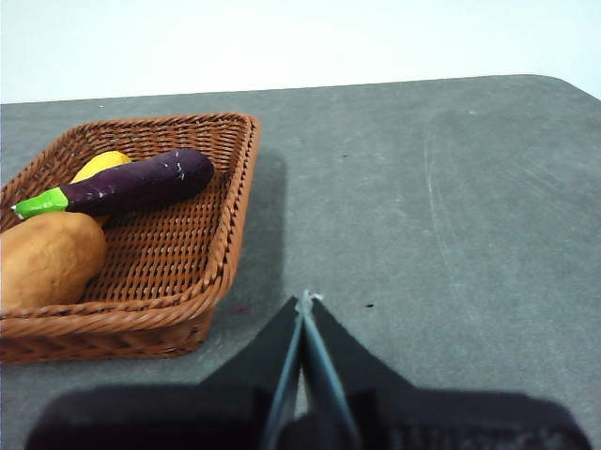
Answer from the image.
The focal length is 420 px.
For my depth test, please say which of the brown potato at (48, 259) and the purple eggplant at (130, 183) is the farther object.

The purple eggplant

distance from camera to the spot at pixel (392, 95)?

676 mm

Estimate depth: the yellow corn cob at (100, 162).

374 mm

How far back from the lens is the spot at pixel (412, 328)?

276 mm

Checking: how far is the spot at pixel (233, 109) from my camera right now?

655 mm

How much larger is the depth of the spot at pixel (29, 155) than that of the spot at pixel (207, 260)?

212 mm

